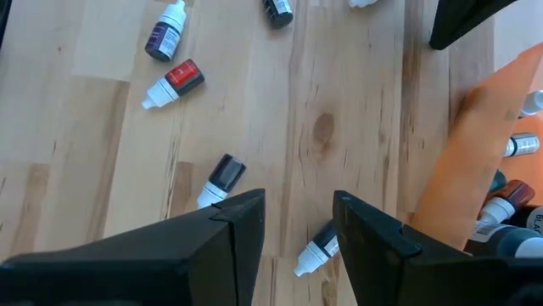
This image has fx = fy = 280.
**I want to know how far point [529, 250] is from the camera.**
135 mm.

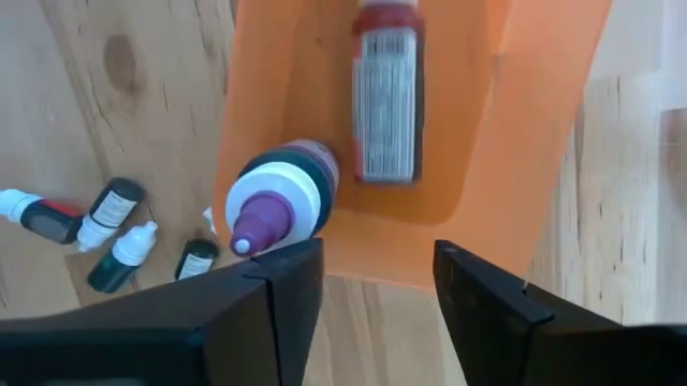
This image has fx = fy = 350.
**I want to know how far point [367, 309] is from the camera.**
211 mm.

